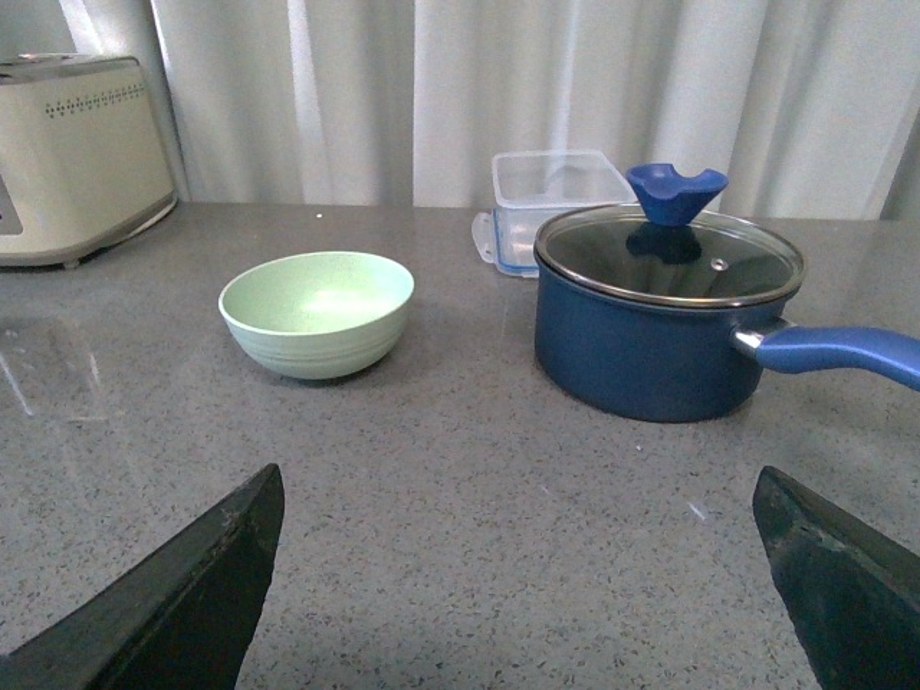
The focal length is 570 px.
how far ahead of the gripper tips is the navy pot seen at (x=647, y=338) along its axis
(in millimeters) 211
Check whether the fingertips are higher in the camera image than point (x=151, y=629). yes
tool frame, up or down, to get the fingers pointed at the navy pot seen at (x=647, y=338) down
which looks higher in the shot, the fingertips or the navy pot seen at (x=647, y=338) the navy pot seen at (x=647, y=338)
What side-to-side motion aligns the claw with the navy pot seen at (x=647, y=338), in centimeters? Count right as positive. +9.8
